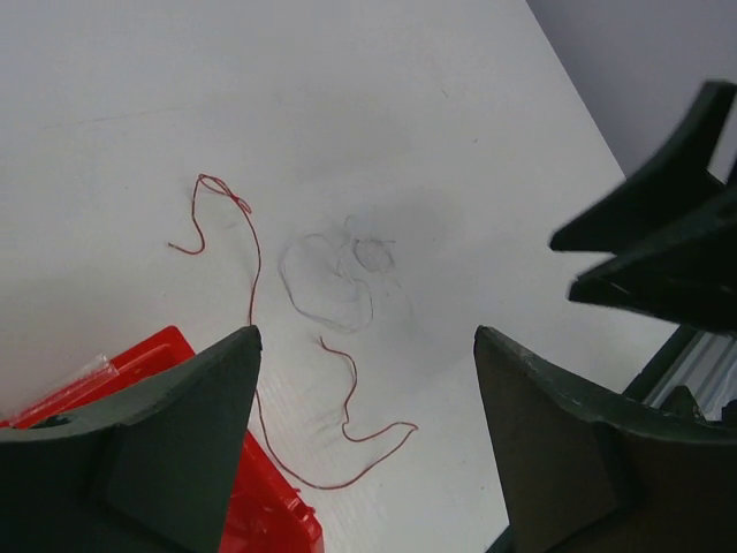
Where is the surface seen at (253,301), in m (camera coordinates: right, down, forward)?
(-0.091, 0.013, 0.348)

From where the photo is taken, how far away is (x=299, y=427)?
1.103ft

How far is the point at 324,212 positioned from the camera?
0.404 meters

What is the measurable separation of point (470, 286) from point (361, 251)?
0.127 m

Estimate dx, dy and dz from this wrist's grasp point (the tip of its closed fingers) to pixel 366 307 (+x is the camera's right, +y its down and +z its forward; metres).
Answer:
(-0.003, 0.003, 0.247)

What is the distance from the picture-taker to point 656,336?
1.978 ft

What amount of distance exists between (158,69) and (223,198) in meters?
0.122

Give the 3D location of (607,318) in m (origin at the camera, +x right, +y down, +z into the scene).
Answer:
(0.294, 0.043, 0.561)

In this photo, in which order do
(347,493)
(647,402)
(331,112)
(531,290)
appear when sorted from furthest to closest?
(647,402)
(531,290)
(331,112)
(347,493)

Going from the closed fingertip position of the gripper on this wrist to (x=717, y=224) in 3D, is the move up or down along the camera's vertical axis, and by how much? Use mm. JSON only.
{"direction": "up", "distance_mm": 44}

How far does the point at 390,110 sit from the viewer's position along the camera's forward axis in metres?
0.486

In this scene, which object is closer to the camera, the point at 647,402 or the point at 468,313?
the point at 468,313

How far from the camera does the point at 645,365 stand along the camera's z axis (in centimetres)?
57.4

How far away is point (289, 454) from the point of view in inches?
12.87

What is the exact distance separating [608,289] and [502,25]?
0.569 metres

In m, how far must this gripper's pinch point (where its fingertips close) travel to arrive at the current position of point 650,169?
0.218

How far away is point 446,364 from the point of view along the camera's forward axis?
16.49 inches

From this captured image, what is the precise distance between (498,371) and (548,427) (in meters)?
0.035

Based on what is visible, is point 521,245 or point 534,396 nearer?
point 534,396

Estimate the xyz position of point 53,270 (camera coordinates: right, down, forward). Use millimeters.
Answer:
(-206, -9, 289)

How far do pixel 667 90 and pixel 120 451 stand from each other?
0.816m

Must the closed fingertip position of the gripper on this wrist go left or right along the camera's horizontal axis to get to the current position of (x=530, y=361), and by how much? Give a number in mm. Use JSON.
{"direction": "right", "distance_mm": 40}

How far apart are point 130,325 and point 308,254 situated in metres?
0.146

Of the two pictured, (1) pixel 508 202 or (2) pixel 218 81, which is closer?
(2) pixel 218 81

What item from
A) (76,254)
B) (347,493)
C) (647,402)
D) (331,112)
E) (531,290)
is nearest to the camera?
(76,254)

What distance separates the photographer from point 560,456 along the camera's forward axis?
83mm

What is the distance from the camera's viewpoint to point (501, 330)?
18.36 inches
